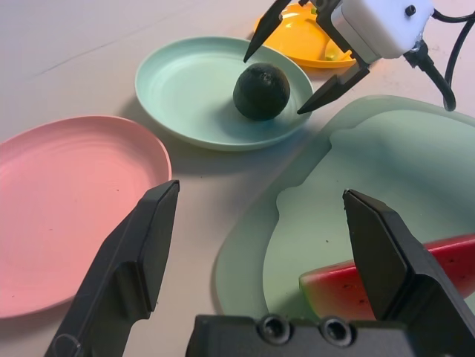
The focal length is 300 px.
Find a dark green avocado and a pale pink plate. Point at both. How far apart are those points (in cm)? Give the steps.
Dark green avocado: pixel (261, 94), depth ≈ 29.6 cm
Pale pink plate: pixel (75, 174), depth ≈ 27.8 cm
Offset across the image ≈ 19.6 cm
Depth offset = 29.6 - 27.8 = 1.8 cm
Distance = sqrt(offset across the image^2 + depth offset^2) = sqrt(19.6^2 + 1.8^2) = 19.7 cm
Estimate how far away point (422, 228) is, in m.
0.226
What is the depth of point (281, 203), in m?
0.250
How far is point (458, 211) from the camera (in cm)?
23.4
